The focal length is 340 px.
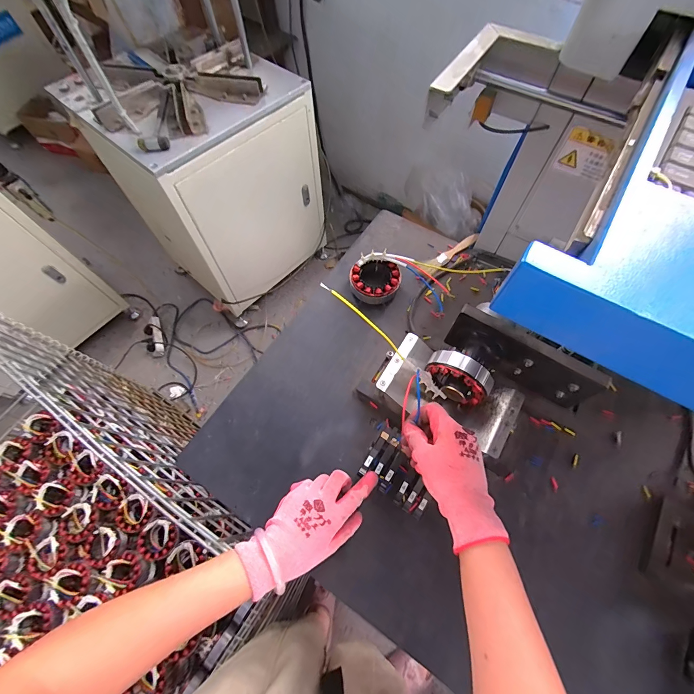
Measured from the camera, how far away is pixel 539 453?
0.484m

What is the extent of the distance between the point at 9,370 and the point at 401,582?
654mm

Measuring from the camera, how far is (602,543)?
44.4 cm

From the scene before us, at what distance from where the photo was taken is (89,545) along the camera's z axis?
2.593ft

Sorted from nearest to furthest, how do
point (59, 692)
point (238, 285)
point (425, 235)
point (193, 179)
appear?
point (59, 692), point (425, 235), point (193, 179), point (238, 285)

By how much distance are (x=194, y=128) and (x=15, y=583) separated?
117.5 centimetres

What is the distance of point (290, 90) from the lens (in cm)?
95.7

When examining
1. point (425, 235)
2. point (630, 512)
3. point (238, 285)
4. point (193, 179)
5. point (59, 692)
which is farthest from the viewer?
point (238, 285)

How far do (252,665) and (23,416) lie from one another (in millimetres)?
853

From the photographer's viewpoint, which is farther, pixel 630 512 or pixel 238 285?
pixel 238 285

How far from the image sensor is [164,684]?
666 millimetres

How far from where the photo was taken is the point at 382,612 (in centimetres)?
41.0

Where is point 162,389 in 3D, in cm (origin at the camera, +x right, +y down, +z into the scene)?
(-74.6, 17.3, 136.1)

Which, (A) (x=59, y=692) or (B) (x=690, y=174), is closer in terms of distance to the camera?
(B) (x=690, y=174)

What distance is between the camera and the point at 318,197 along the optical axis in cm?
130.3

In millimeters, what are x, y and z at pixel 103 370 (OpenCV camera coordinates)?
(-734, 72, 1013)

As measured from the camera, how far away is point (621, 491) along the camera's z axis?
470mm

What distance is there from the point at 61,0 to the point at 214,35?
0.492 metres

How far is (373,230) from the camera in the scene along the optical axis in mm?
657

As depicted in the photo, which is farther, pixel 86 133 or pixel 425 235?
pixel 86 133

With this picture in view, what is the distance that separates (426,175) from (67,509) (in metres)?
1.451

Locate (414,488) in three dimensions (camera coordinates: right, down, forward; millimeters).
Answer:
(90, 189, 449)

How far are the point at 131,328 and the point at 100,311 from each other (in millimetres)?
154
